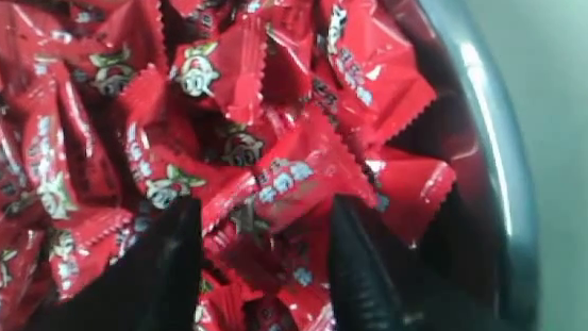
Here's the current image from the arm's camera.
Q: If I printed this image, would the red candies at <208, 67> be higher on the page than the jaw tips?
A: Yes.
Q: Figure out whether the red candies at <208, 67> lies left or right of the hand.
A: That's left.
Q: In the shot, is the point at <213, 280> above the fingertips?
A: No.
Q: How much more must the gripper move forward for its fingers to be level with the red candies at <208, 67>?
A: I'd say 2.2 centimeters.
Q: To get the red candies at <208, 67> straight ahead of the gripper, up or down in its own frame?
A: Go up.
